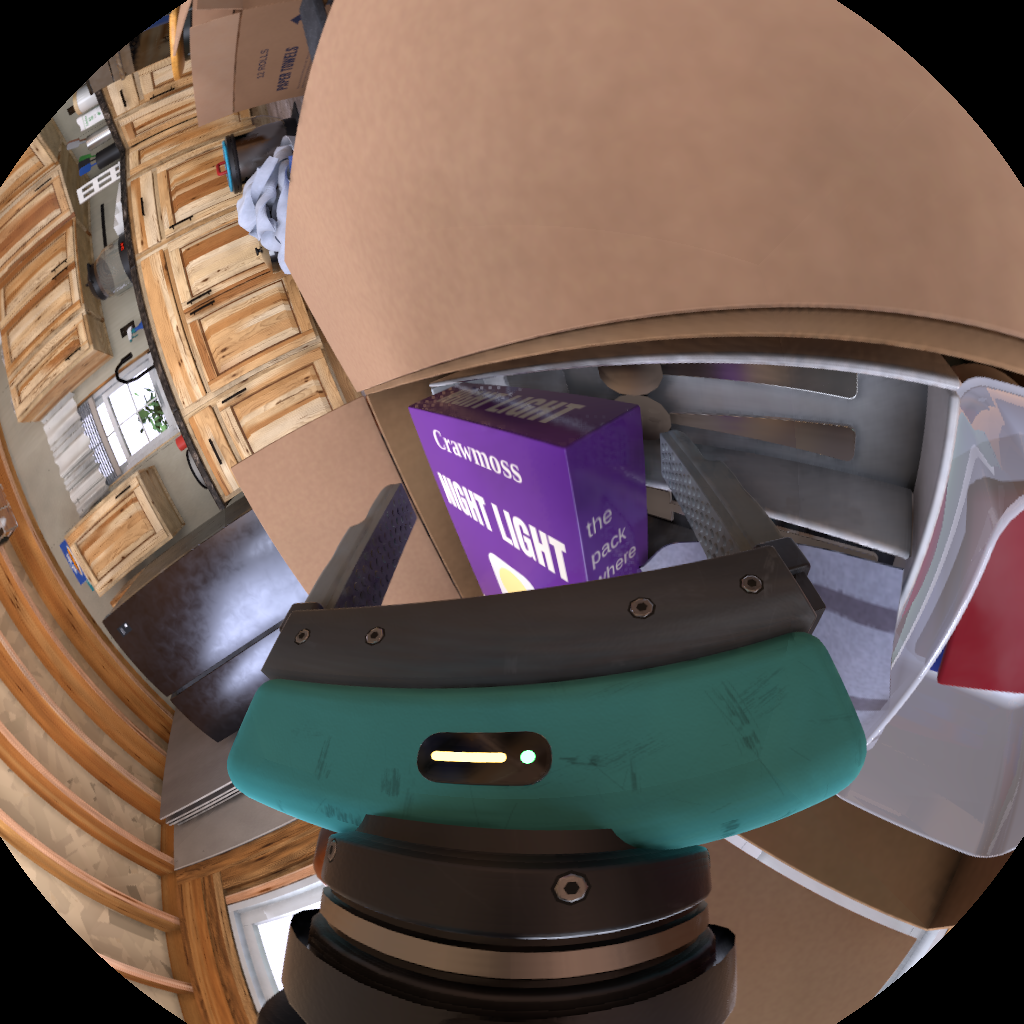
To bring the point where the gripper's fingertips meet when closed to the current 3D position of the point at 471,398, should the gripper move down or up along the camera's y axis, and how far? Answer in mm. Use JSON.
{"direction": "up", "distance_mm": 50}

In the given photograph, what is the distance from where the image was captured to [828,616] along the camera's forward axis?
10.2 centimetres

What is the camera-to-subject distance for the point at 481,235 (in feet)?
0.213

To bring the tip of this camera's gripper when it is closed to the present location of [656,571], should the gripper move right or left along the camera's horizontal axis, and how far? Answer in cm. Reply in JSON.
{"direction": "right", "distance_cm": 1.9}

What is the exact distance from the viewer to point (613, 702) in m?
0.044

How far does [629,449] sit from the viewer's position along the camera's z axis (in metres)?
0.142

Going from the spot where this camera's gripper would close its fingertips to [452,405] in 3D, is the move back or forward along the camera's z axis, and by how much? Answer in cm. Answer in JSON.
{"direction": "forward", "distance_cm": 4.8}

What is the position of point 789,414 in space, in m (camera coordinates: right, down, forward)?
(0.120, -0.042, 0.123)

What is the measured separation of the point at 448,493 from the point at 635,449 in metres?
0.146

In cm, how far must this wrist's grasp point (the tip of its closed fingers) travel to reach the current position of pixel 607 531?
4.0

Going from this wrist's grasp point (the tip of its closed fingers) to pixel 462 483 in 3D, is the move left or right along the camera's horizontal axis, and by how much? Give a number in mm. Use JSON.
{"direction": "left", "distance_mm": 38}

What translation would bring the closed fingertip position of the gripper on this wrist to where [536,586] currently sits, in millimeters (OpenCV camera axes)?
(7, 58, 57)

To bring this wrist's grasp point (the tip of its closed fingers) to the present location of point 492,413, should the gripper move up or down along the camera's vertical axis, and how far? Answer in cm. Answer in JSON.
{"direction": "up", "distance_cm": 3.2}

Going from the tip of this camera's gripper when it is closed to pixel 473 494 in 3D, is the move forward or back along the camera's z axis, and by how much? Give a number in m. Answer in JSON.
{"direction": "forward", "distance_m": 0.062}

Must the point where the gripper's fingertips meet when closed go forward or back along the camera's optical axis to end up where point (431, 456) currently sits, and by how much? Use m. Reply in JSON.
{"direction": "forward", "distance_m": 0.090}

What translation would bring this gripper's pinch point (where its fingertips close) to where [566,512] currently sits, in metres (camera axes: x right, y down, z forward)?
(0.013, 0.015, -0.011)

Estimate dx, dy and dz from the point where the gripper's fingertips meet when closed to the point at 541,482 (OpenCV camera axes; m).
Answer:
(0.004, 0.003, -0.008)

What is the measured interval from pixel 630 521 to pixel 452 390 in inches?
5.77

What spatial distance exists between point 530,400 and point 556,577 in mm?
88

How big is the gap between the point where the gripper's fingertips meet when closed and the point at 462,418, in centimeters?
5.0
